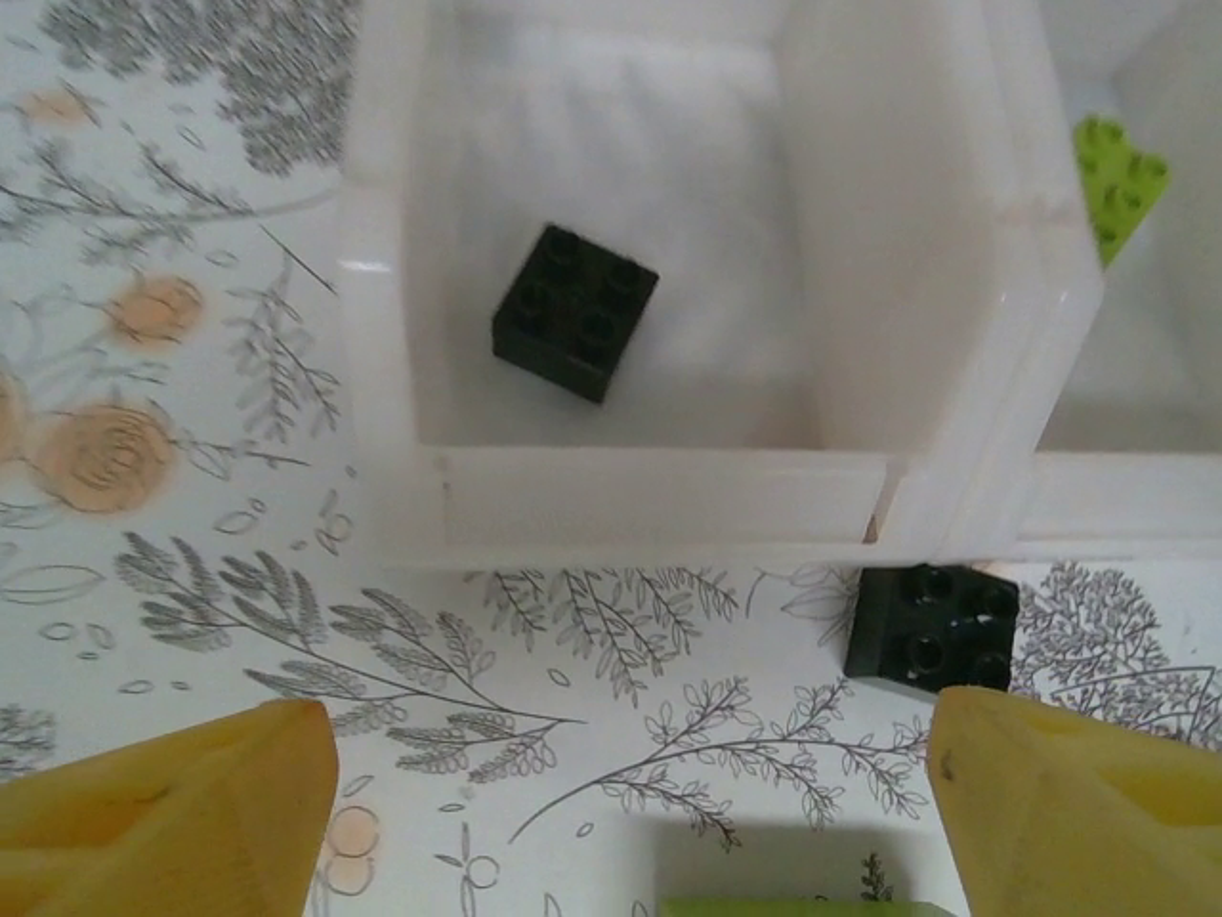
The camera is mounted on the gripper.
### Can you confirm whether the black stud brick at [930, 625] is wider than 20 mm? Write 1 for yes and 0 for no.
1

### The black stud brick at [930, 625]: which way does the tray at [632, 501] have to move to get there, right or left?
right

